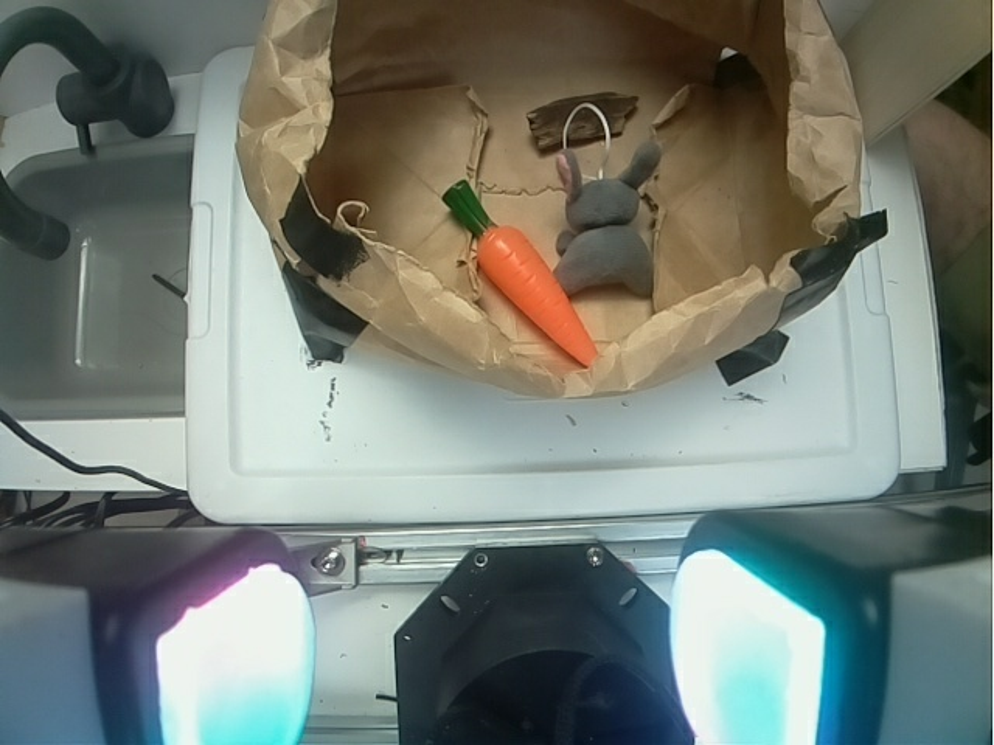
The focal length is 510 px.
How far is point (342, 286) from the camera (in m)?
0.168
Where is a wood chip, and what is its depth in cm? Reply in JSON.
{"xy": [584, 120], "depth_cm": 29.5}
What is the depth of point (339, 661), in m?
0.279
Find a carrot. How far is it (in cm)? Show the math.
Pixel: (528, 280)
Opposite edges: (443, 194), (593, 345)
Apparent span = sqrt((593 - 443)**2 + (345 - 194)**2) = 213 px
Real span ~ 11.8 cm
Distance from the camera = focal length * real span / apparent span = 510 * 11.8 / 213 = 28.3 cm
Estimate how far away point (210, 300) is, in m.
0.297
